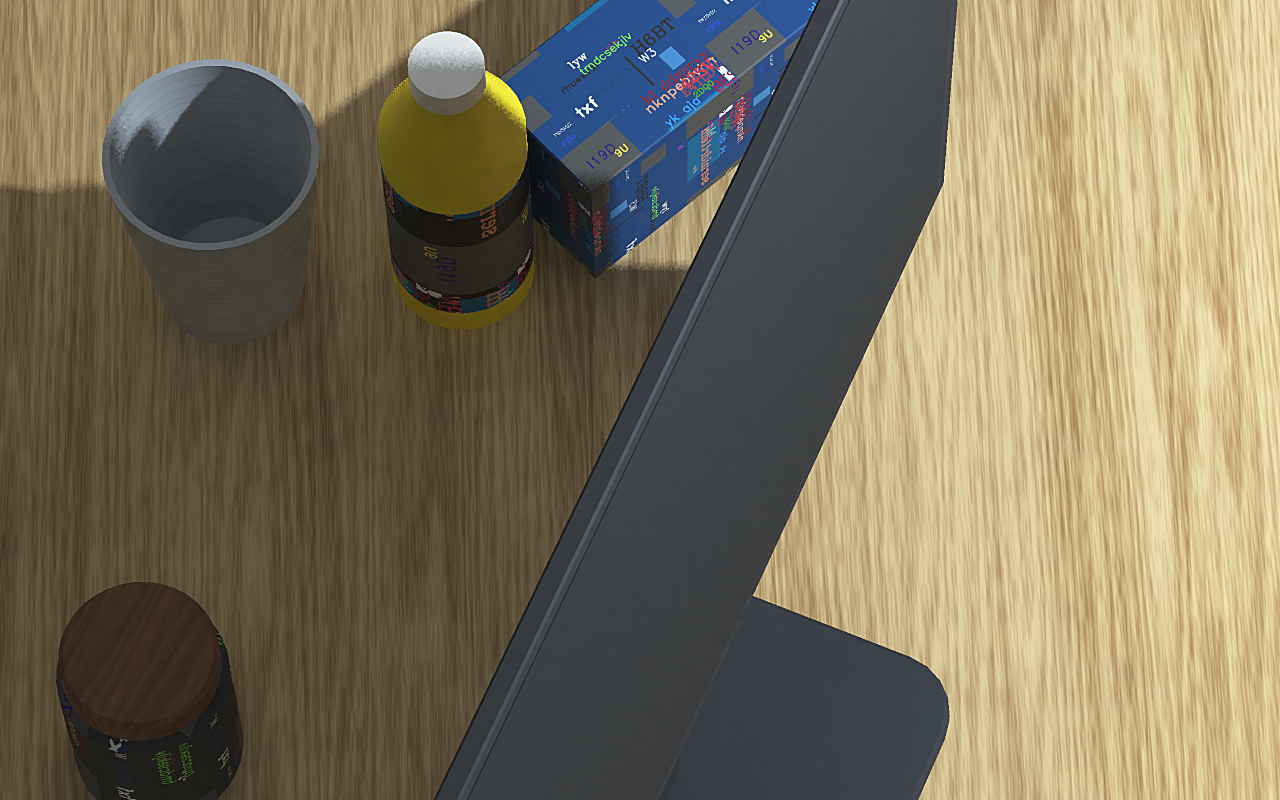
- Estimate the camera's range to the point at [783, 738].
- 7.3 feet.
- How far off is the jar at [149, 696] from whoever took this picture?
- 7.1 feet.
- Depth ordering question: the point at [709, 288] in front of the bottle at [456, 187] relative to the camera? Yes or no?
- Yes.
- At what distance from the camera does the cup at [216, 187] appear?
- 7.6 feet.
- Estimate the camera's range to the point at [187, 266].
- 7.4 feet.
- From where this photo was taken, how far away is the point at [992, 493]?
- 7.5 feet.
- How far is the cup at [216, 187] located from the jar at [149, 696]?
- 0.9 feet.
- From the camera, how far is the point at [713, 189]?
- 7.7 feet.
